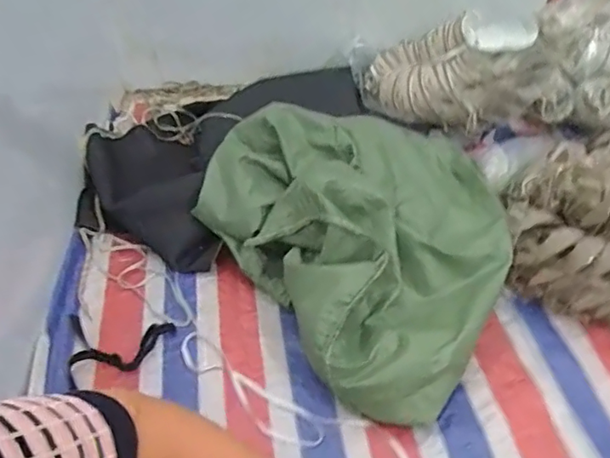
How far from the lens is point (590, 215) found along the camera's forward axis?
98.3 centimetres

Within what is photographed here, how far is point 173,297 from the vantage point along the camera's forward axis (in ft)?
3.66

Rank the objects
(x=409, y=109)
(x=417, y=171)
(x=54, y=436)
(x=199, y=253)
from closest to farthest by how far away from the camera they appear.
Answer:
(x=54, y=436) → (x=199, y=253) → (x=417, y=171) → (x=409, y=109)

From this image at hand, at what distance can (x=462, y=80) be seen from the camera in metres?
1.34

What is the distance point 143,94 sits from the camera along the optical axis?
150.3cm

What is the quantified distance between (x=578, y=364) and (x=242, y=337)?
0.64 m

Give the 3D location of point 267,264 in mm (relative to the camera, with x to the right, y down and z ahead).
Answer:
(-75, 71, 1101)

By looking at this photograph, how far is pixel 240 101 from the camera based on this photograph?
149.3 cm

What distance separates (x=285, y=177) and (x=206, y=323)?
344 millimetres

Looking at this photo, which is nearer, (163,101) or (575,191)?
(575,191)

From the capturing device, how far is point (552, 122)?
4.774 ft

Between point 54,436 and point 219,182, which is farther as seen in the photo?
point 219,182

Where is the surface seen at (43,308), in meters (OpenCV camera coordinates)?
(-0.479, 0.146, 1.027)

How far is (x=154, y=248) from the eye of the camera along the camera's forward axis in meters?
1.16

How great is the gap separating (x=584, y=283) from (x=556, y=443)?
29.6cm

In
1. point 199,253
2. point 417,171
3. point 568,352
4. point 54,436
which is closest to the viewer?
point 54,436

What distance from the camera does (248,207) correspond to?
3.590 feet

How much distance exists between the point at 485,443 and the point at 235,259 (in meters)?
0.59

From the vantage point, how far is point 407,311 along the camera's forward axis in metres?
1.01

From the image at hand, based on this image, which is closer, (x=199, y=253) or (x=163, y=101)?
(x=199, y=253)

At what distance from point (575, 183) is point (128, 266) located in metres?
0.92

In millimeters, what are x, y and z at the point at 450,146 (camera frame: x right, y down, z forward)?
(354, -200, 1299)

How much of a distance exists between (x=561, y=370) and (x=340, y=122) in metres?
0.71
